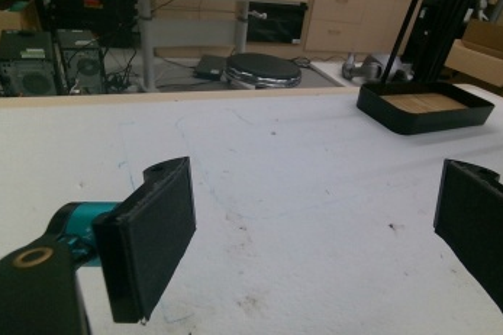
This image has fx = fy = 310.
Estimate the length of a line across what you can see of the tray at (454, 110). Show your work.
Real span ≈ 19.7 cm
Edges: (360, 108), (492, 108)
Span in pixels = 492 - 360 = 132 px
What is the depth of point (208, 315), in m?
0.157
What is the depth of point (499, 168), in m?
0.384
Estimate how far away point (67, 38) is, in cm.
139.1
